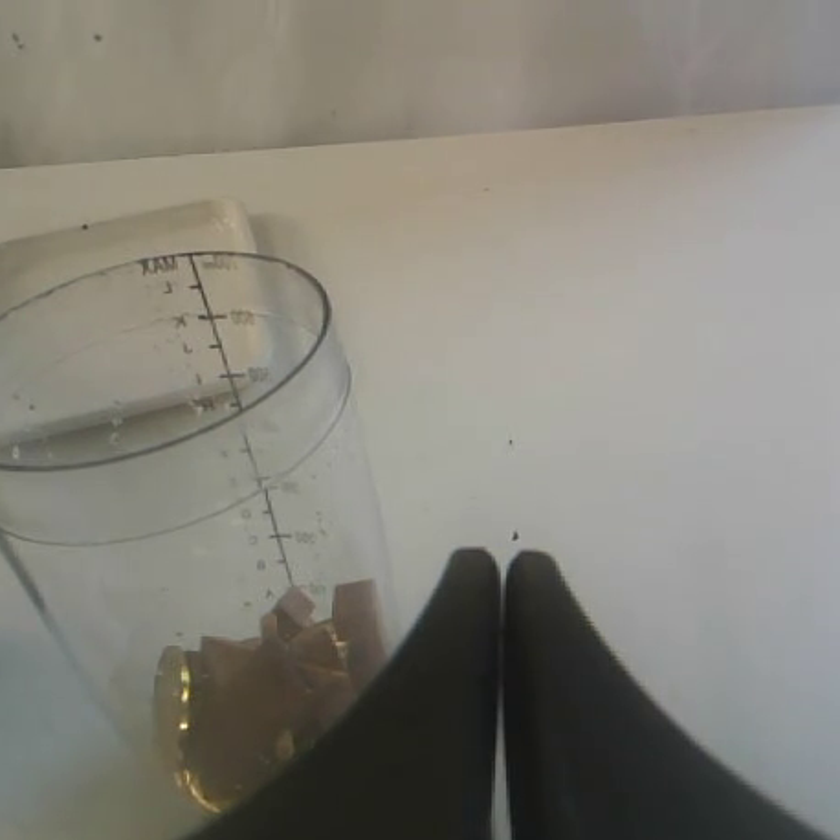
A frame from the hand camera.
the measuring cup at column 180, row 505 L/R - left
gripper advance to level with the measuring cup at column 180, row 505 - 8.2cm
